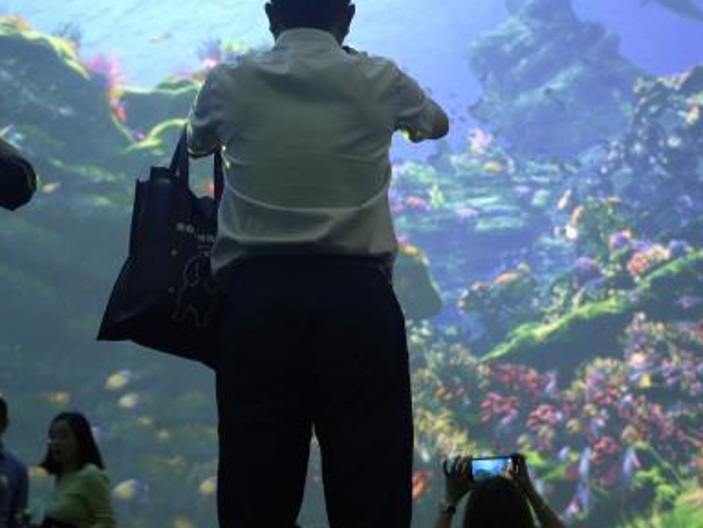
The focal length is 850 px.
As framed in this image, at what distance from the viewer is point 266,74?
6.41ft

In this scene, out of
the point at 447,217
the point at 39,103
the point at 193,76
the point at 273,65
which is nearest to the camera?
the point at 273,65

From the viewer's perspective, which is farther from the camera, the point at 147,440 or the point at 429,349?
the point at 429,349

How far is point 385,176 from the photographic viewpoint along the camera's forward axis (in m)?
1.96

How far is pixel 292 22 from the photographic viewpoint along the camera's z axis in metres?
2.11

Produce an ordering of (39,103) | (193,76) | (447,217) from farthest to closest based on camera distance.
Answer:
(447,217)
(193,76)
(39,103)

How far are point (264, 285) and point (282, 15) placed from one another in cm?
78

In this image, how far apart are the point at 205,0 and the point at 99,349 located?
3959 centimetres

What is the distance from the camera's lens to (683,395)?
50.4 feet

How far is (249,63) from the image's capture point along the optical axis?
6.51 feet

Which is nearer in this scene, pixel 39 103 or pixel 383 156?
pixel 383 156

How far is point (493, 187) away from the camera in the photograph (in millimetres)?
39595

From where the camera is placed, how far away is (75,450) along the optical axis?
437cm

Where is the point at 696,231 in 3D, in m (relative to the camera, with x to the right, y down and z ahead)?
(8.89, -0.84, 21.81)

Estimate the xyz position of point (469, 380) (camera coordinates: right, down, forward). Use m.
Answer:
(2.41, 2.35, 17.52)

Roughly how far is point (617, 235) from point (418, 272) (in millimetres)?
6235

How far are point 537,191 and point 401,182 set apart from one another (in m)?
6.28

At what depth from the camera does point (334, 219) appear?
180cm

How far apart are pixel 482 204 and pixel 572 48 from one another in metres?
8.55

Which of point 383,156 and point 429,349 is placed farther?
point 429,349

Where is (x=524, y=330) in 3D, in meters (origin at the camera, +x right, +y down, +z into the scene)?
(3.96, 1.51, 19.55)

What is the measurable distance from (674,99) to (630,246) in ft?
22.1

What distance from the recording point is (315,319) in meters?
1.69
